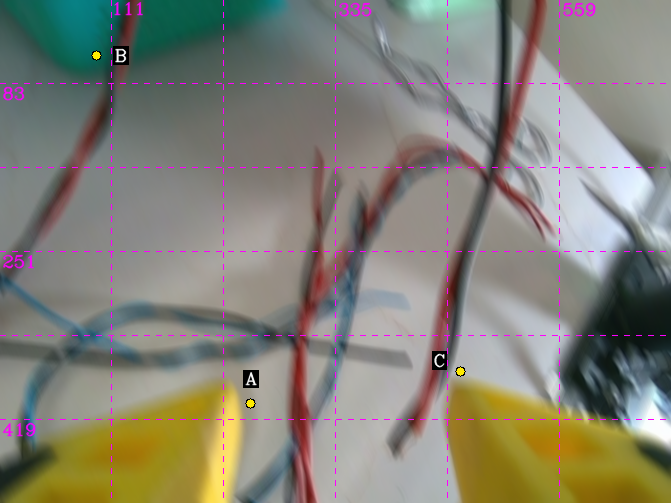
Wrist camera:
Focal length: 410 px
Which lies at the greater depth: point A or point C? point C
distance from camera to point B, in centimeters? around 24.6 cm
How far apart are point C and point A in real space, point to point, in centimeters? around 15.3 cm
